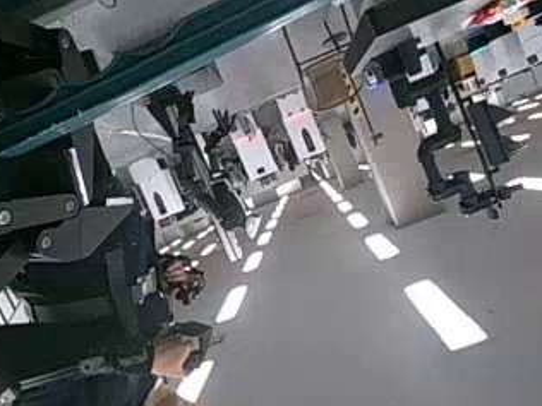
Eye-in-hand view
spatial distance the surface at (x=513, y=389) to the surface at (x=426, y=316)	1.07 metres
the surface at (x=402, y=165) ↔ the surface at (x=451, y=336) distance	3.04 metres
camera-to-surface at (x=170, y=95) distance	2.39 metres
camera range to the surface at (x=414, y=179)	5.33 metres
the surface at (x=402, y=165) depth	5.30 metres
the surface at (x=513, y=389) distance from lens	2.06 metres
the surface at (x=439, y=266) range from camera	3.83 metres
